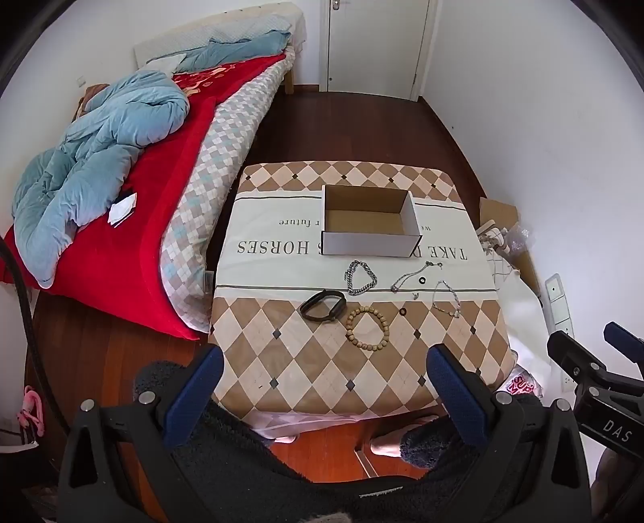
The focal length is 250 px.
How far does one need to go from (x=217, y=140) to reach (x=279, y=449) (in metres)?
0.997

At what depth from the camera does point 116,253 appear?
1.328ft

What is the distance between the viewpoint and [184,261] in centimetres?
45.9

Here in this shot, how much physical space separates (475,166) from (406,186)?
3.335 feet

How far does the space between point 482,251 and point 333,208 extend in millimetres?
359

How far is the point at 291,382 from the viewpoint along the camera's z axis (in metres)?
0.358

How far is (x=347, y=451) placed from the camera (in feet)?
2.108

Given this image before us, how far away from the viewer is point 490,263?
0.748m

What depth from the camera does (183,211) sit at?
48.9cm

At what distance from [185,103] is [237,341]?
2.508 feet

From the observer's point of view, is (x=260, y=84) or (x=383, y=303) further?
(x=260, y=84)

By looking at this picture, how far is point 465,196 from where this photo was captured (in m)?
1.212

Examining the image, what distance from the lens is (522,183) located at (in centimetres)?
79.1

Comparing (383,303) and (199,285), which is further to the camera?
(199,285)

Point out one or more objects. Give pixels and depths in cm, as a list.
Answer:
- tablecloth (281,386): 35.5 cm
- bag (521,386): 55.9 cm
- table (281,362): 37.4 cm
- cardboard box (370,241): 42.7 cm

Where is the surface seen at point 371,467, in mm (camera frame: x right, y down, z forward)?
(153, 628, 607)

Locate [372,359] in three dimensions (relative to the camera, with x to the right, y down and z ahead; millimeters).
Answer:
(79, 140, 379)

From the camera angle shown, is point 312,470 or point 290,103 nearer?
point 312,470
